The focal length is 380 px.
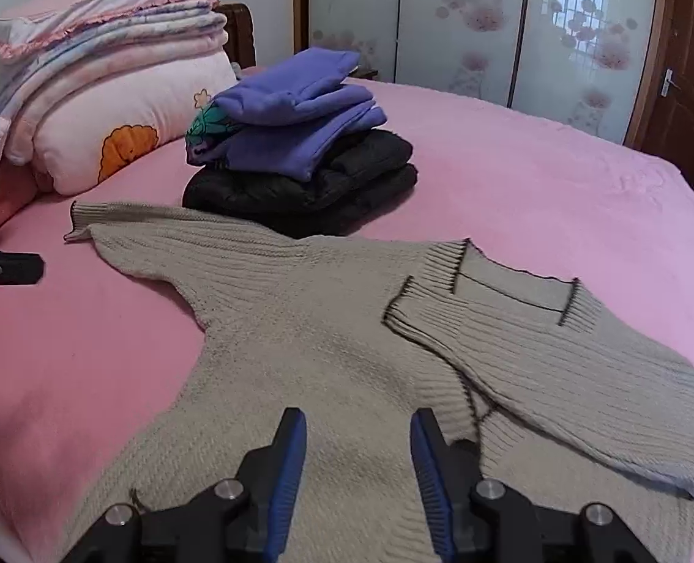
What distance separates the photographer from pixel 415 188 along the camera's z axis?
2.074 ft

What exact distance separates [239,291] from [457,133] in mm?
758

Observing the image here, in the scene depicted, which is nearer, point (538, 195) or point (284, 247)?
point (284, 247)

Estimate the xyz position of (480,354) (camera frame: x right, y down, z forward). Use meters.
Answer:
(0.128, 0.068, 0.338)

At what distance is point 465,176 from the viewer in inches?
27.10

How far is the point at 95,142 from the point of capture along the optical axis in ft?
2.162

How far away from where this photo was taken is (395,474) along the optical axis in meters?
0.253

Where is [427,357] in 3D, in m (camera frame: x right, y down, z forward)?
(0.074, 0.069, 0.335)

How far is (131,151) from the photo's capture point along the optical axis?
764 mm

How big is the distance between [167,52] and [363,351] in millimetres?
892

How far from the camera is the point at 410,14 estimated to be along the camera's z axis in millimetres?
1724

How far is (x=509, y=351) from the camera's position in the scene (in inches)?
13.53

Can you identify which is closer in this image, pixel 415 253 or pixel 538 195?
pixel 415 253

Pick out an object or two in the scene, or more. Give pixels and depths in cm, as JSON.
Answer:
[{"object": "stretched sleeve", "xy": [155, 242], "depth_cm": 49.4}, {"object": "folded sleeve", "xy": [552, 383], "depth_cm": 31.0}, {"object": "pillows", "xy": [112, 102], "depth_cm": 66.2}]

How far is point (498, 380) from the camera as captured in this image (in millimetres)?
315

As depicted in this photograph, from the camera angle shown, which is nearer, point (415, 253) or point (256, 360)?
point (256, 360)

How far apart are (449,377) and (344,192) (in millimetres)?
280

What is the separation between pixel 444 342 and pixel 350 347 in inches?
3.53
